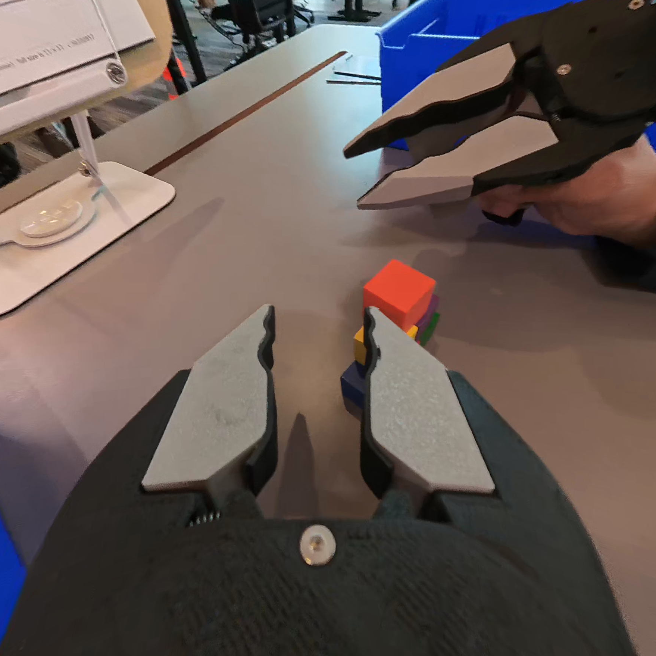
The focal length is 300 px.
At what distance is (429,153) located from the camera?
0.216 m

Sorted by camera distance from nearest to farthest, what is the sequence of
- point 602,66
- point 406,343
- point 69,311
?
point 406,343 < point 602,66 < point 69,311

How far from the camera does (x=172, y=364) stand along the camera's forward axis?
8.64 inches

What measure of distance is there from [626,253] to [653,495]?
18.1 cm

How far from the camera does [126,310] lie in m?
0.253

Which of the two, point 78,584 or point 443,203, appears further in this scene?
point 443,203

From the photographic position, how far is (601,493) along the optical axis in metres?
0.157

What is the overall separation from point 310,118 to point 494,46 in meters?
0.321

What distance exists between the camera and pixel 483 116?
190mm

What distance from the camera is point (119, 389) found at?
0.690 feet

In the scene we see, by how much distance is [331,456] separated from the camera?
0.577 feet

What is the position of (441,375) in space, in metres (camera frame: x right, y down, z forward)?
(0.034, 0.014, 0.092)

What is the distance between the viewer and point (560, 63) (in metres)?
0.157

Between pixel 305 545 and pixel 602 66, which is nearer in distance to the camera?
pixel 305 545

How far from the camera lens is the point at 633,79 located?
0.477 ft

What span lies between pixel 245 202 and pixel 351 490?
0.982 ft

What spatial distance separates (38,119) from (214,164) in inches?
7.76

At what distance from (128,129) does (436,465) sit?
0.615 m

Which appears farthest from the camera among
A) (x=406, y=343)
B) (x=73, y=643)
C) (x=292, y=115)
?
(x=292, y=115)

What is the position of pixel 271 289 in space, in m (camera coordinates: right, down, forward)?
(-0.048, -0.032, 0.255)

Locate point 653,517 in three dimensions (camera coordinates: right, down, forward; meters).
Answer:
(0.160, 0.093, 0.149)

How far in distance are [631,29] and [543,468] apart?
21.5cm

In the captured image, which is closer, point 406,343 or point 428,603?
point 428,603
